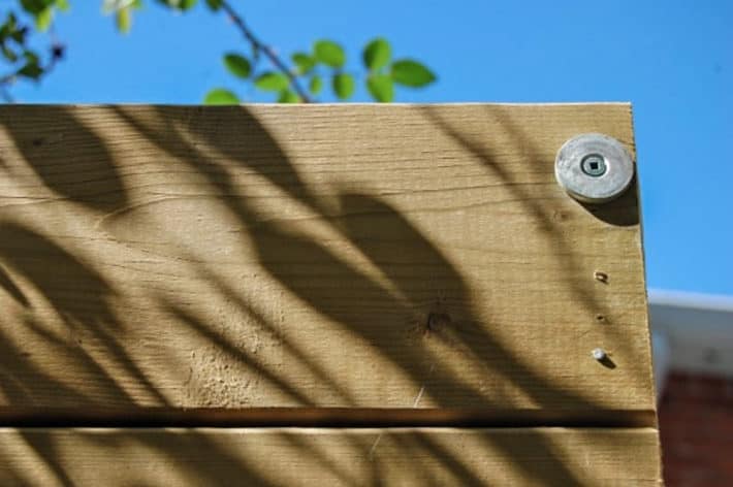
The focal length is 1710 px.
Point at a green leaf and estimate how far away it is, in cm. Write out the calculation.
Position in the image: (412, 73)
Endpoints: (392, 68), (435, 79)
Size in the image = √((435 − 392)² + (79 − 68)²) = 44 px
Actual size ≈ 2.3 cm
Distance from the camera = focal length × actual size ÷ size in the image = 1710 × 2.3 ÷ 44 = 89.4 cm
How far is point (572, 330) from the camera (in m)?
0.605
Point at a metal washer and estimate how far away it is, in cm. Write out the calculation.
Position in the image: (591, 181)
Endpoints: (554, 161), (633, 174)
Size in the image = √((633 − 554)² + (174 − 161)²) = 80 px
Actual size ≈ 2.9 cm
Distance from the camera = focal length × actual size ÷ size in the image = 1710 × 2.9 ÷ 80 = 62.0 cm
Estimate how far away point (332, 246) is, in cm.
61.9
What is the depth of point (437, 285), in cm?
61.2
